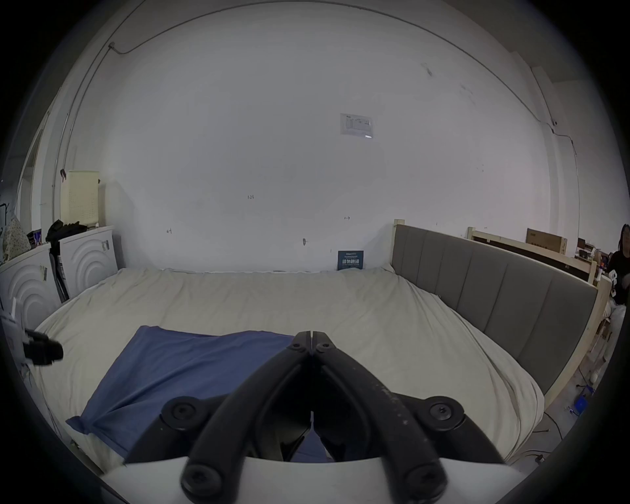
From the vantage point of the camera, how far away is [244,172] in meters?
1.039

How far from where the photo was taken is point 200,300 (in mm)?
697

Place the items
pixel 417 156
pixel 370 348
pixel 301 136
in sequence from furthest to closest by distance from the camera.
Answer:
pixel 417 156, pixel 301 136, pixel 370 348

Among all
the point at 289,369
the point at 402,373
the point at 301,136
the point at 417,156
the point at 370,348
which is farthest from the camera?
the point at 417,156

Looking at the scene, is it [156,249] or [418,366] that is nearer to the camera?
[418,366]

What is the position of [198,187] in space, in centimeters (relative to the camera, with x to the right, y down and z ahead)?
(-76.6, -42.5, 102.3)

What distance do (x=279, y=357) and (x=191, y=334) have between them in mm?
586

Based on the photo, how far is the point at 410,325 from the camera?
55.2 centimetres

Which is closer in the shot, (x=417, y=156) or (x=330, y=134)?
(x=330, y=134)

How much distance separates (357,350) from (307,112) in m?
1.294

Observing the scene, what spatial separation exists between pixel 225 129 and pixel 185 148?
31.5cm

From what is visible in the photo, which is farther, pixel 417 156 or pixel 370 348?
pixel 417 156

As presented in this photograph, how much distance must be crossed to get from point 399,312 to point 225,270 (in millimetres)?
1076

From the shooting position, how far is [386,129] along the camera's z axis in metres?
1.050

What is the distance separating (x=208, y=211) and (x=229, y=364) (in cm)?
99.5

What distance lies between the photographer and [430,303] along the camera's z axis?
2.117 feet

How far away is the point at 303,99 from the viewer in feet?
3.127

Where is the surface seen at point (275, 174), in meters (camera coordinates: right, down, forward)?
(-0.246, -0.482, 1.063)

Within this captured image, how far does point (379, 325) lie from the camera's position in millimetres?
571

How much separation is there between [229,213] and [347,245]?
2.617 ft

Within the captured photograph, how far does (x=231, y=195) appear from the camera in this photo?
3.490ft

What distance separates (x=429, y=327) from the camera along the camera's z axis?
0.520 metres

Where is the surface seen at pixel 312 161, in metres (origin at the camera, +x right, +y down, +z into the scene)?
(-0.017, -0.566, 1.068)
